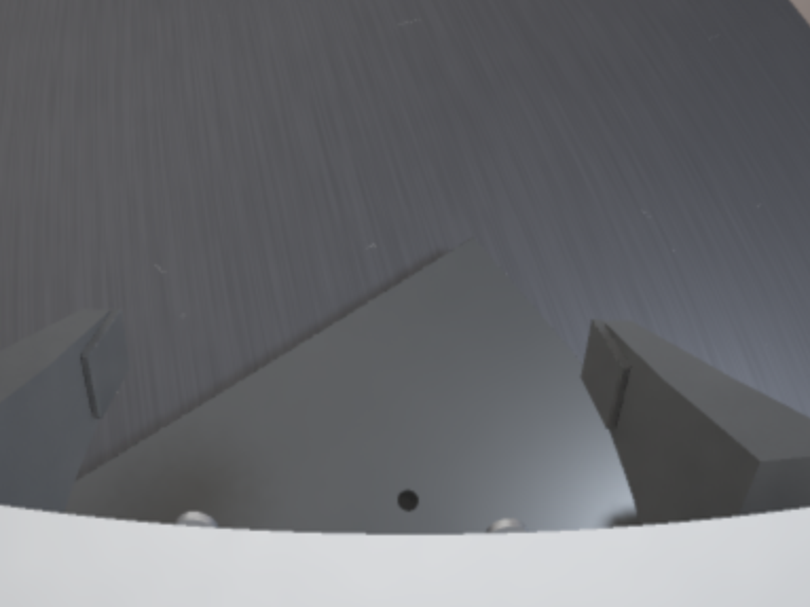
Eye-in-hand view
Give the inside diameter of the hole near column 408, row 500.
0.7 centimetres
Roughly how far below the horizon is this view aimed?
60°
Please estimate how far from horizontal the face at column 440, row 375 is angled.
0°
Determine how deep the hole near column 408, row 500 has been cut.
0.9 centimetres
